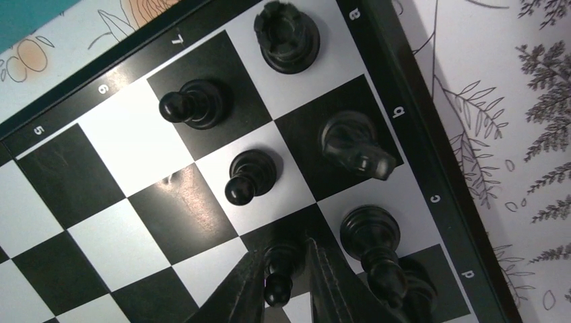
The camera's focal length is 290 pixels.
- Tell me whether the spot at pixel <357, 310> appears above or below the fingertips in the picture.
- below
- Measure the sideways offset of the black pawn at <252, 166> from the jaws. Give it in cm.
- 1.3 cm to the left
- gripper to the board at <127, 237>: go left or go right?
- left
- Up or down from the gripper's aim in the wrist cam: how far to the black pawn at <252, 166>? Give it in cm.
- 3.2 cm up
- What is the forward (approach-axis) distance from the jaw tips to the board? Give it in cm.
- roughly 1.6 cm
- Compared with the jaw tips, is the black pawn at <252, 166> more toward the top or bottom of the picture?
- top
